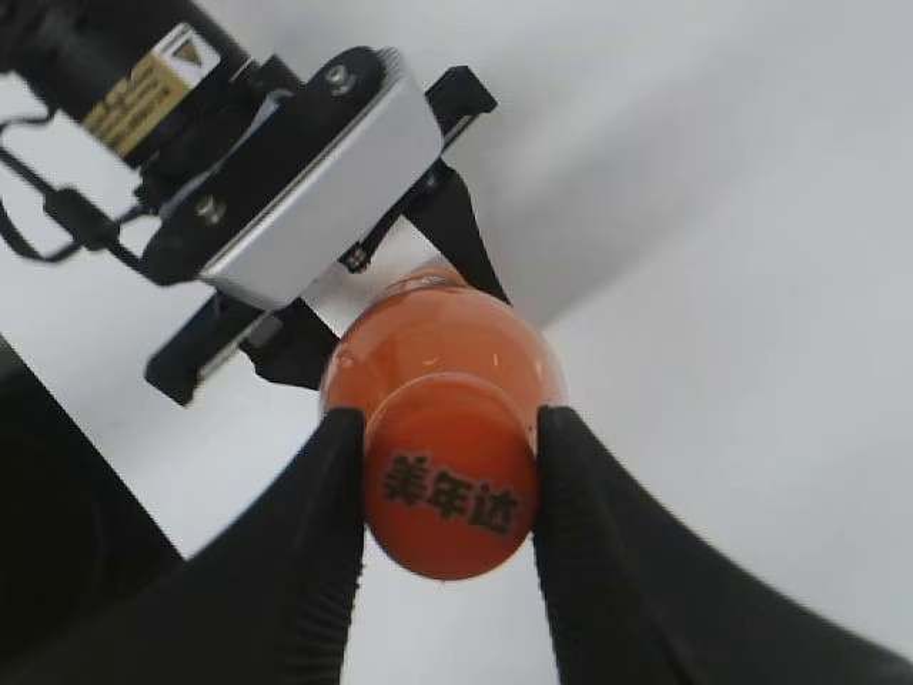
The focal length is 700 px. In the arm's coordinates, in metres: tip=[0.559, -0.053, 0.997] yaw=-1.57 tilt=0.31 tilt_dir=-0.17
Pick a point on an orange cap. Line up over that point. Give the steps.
Orange cap: at (451, 491)
Where the gripper would land: (453, 462)
Error right in the picture ≈ -0.001 m
Error up in the picture ≈ -0.002 m
Picture right, in the arm's axes = (cos(yaw), sin(yaw)) = (cos(-1.57), sin(-1.57)) = (0.001, -1.000)
Picture up, in the arm's axes = (-sin(yaw), cos(yaw)) = (1.000, 0.001)
Move = error right × picture right + error up × picture up = -0.001 × (0.001, -1.000) + (-0.002) × (1.000, 0.001) = (-0.002, 0.001) m
New position = tip + move = (0.559, -0.053) + (-0.002, 0.001) = (0.557, -0.052) m
Distance to move = √((-0.002)² + 0.001²) = 0.002 m
Lined up before the move (within 0.02 m)? 0.002 < 0.02, so yes
